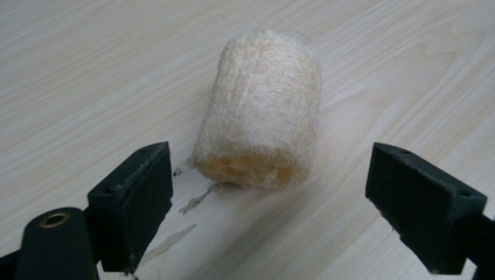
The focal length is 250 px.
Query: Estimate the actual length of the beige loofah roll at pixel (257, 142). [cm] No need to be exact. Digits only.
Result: 8
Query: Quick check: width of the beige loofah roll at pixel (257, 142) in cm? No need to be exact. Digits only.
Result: 6
